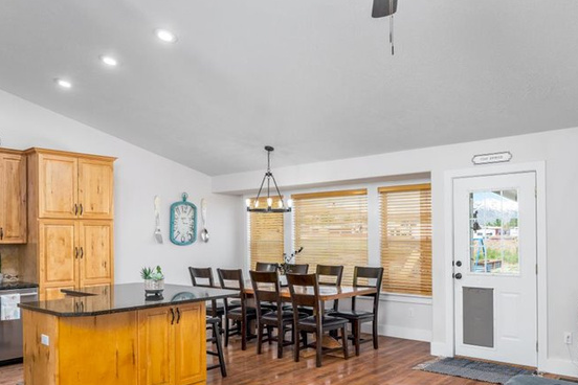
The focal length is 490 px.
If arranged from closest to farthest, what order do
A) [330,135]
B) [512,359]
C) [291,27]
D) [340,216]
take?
1. [291,27]
2. [512,359]
3. [330,135]
4. [340,216]

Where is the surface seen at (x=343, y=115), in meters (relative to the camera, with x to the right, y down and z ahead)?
(0.58, -0.76, 5.11)

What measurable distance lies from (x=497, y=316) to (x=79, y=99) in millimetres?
5248

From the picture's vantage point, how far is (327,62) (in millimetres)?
4252

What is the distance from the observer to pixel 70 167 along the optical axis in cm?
600

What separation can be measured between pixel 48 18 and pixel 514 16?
367 cm

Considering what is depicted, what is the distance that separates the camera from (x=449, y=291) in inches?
203

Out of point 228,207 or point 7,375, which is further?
point 228,207

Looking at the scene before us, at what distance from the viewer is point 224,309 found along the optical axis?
20.1 ft

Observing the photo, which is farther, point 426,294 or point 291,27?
point 426,294

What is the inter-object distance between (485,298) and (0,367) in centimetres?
520

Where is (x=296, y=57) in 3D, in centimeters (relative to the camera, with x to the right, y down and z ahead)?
(9, -111, 426)

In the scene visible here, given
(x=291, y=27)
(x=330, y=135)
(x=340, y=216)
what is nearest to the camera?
(x=291, y=27)

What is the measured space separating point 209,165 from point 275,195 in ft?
3.44

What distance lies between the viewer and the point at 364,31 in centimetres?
377

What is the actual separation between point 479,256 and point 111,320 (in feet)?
11.8

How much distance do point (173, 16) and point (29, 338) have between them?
266cm

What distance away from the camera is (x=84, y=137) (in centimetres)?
669

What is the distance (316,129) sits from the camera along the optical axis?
5.52 meters

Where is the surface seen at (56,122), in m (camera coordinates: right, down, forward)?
(-2.84, -0.81, 6.50)

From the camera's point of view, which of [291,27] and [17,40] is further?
[17,40]

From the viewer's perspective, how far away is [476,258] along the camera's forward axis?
5018mm

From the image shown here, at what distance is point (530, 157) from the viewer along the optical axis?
4669 millimetres
